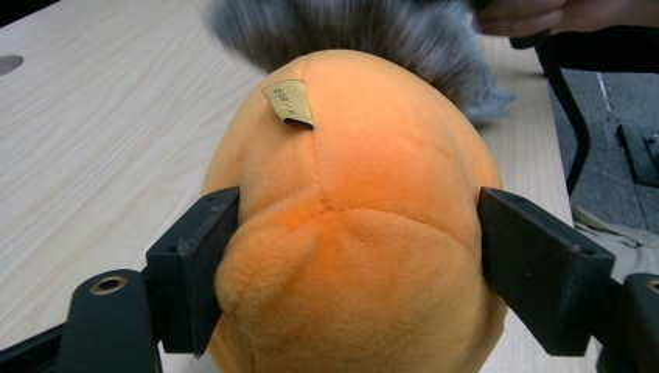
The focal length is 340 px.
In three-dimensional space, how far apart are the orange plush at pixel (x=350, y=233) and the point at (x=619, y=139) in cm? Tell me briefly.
roughly 155.5 cm
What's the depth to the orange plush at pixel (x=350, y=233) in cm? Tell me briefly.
About 7.2 cm.
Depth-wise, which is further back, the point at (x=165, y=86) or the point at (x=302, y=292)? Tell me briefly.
The point at (x=165, y=86) sits farther back.
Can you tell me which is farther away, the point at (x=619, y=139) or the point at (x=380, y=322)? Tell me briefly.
I'd go with the point at (x=619, y=139).
